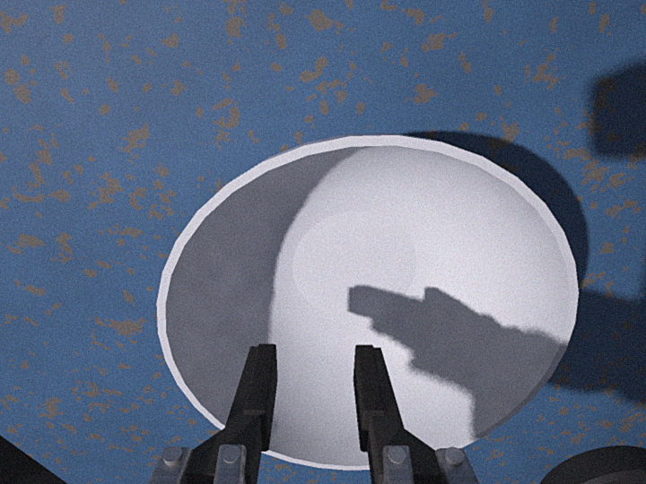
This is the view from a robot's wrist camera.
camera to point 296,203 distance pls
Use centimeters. Around 17.7cm.
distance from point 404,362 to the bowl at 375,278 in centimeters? ~4.8cm
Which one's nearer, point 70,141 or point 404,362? The nearer one is point 70,141.
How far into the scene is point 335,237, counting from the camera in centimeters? 19.1cm or so.
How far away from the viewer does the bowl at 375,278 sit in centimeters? 20.1cm from the camera.
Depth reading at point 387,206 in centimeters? It's roughly 18.3cm from the lens.
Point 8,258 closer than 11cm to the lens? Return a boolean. False
